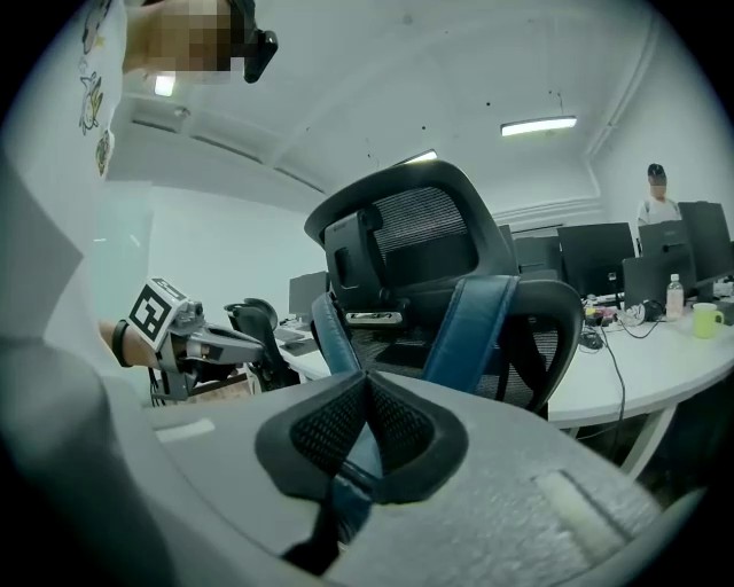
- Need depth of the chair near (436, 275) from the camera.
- 8.7 in
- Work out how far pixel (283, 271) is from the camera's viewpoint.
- 96.2 in
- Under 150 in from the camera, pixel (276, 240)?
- yep
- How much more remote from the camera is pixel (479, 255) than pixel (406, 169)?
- 1.1 in
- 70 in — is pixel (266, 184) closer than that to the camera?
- nope
